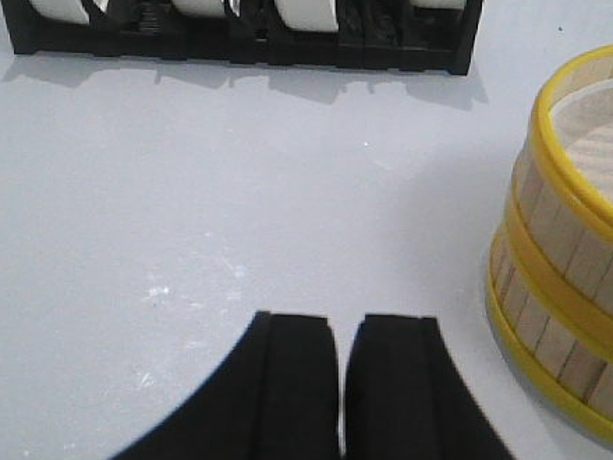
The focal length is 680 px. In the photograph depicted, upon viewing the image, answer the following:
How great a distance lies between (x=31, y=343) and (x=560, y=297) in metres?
0.286

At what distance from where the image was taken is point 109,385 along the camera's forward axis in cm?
37.4

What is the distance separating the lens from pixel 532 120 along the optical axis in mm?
343

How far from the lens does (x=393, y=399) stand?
91 millimetres

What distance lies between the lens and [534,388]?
37.8cm

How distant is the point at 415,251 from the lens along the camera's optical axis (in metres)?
0.453

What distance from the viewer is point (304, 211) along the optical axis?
1.571 ft

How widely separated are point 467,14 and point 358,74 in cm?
10.7

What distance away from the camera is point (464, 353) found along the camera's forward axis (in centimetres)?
39.5

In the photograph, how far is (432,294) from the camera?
426 mm

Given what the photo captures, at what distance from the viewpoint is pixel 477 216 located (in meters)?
0.480

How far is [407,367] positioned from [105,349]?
0.321 meters

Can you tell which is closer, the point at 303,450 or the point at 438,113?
the point at 303,450

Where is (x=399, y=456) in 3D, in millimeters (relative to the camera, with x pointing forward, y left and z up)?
(80, -11, -26)

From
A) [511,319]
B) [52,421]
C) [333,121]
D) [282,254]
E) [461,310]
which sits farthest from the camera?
[333,121]

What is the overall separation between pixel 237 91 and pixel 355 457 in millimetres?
527

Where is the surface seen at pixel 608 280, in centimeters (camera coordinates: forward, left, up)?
(30.5, -13.7, -2.3)

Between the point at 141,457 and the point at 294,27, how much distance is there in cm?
55.7

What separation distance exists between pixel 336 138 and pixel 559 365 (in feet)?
0.852

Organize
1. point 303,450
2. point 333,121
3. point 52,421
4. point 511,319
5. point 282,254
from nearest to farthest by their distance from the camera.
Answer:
point 303,450 < point 52,421 < point 511,319 < point 282,254 < point 333,121

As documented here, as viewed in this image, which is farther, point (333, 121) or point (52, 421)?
point (333, 121)

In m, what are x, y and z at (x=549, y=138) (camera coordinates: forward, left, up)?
(0.325, -0.118, 0.044)

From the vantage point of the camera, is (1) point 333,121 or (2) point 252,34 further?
(2) point 252,34
